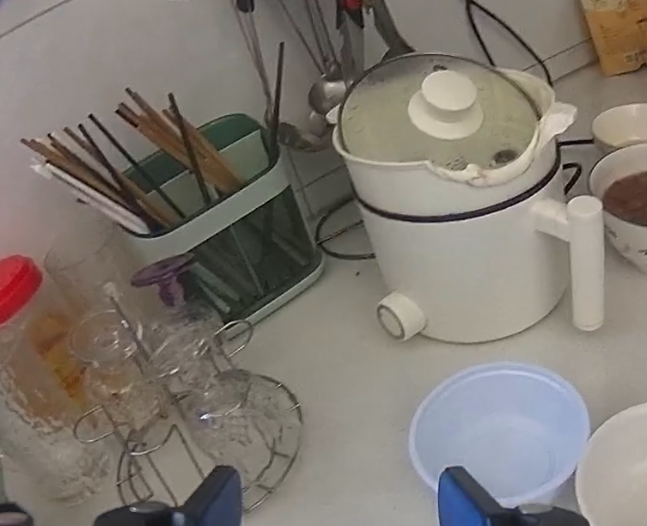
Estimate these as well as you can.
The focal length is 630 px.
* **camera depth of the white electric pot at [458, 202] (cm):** 43.2
